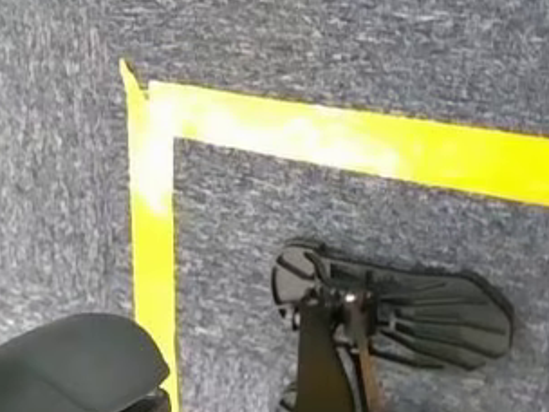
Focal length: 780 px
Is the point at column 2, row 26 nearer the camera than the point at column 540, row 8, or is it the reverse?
point at column 540, row 8
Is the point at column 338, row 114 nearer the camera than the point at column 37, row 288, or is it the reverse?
point at column 338, row 114
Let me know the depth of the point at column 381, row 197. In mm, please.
808
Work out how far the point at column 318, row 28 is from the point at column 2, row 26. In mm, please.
453
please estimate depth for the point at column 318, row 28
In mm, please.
775
